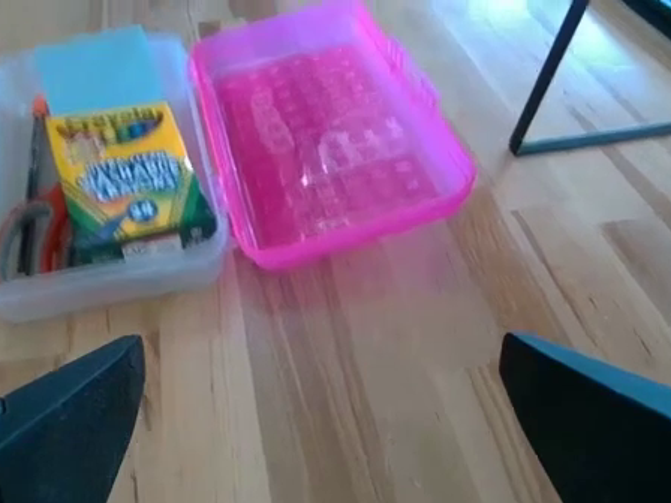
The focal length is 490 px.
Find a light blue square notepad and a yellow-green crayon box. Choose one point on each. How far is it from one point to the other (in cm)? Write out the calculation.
Light blue square notepad: pixel (96, 68), depth ≈ 31.0 cm
Yellow-green crayon box: pixel (140, 210), depth ≈ 25.1 cm
Gap across the image ≈ 10.9 cm
Depth gap = 31.0 - 25.1 = 5.9 cm
Straight-line distance = √(gap across the image² + depth gap²) = √(10.9² + 5.9²) = 12.4 cm
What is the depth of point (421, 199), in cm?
30.6
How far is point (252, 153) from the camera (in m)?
0.33
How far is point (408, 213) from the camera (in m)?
0.25
